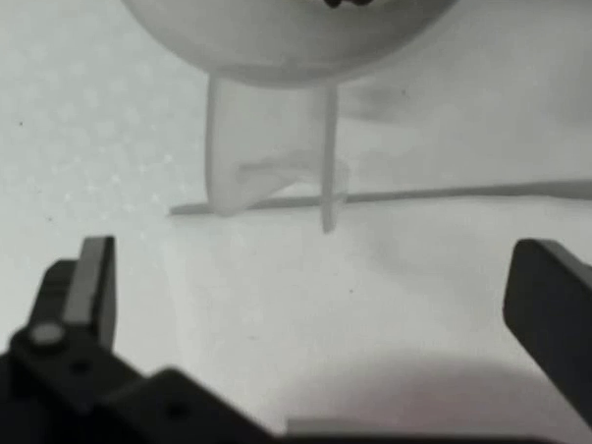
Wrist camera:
How far do you reckon pixel (451, 172) is from pixel (513, 72) (centimeters)?
Answer:
3.5cm.
What depth would a depth sensor at the camera report for pixel (451, 172) (centimeters)?
Answer:
23.4cm.
nearer the camera? pixel (74, 76) or pixel (513, 72)
Answer:
Pixel (513, 72).
Tell me which of pixel (584, 333) and pixel (415, 331) sits nearer to the lens.
Answer:
Pixel (584, 333).
please estimate depth for pixel (43, 173)
(Unit: centimeters)
Answer:
27.1cm.
